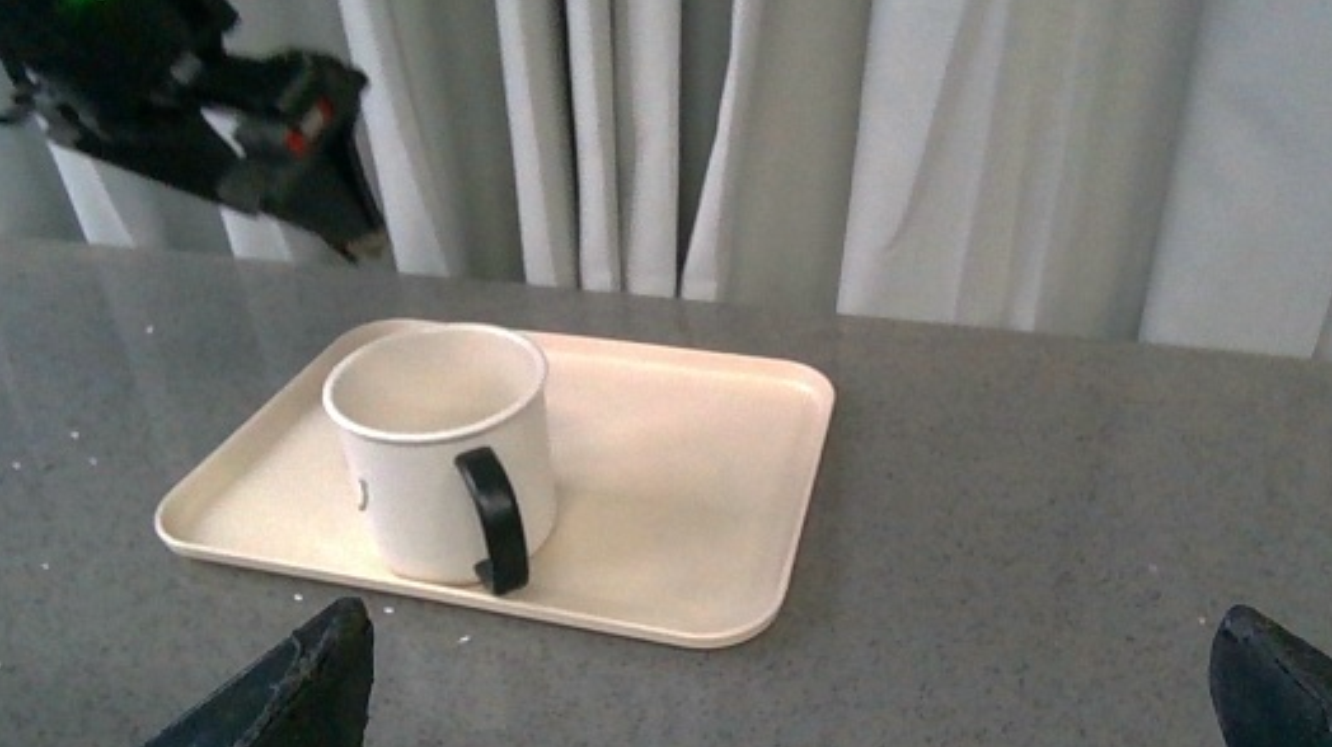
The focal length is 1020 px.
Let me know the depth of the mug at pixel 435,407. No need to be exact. 482 mm
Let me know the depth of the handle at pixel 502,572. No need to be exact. 408 mm
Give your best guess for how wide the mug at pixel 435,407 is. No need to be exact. 84 mm
